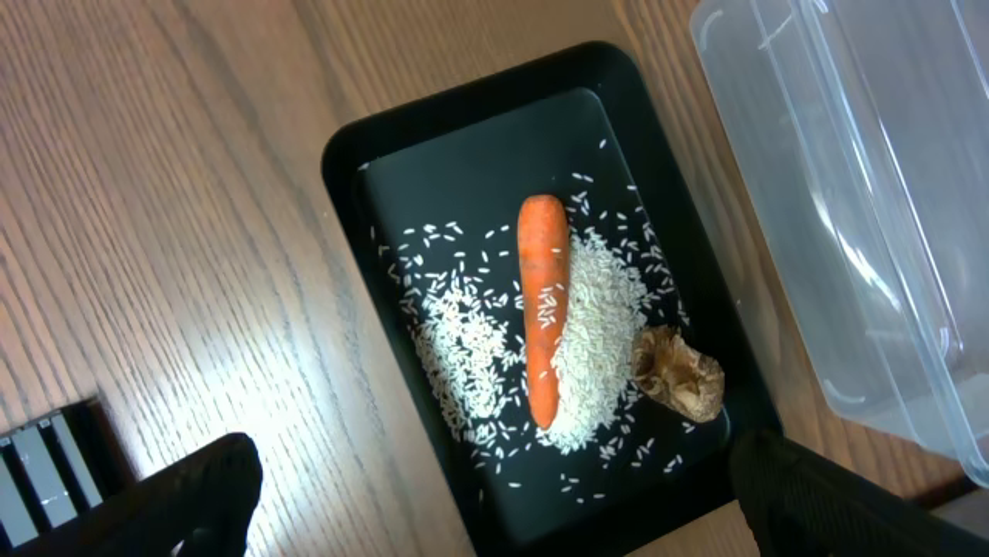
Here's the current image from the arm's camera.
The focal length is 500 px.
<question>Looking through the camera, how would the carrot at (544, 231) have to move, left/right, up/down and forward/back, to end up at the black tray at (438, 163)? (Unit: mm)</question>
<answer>left: 64 mm; up: 44 mm; forward: 18 mm</answer>
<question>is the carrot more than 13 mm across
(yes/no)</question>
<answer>yes</answer>
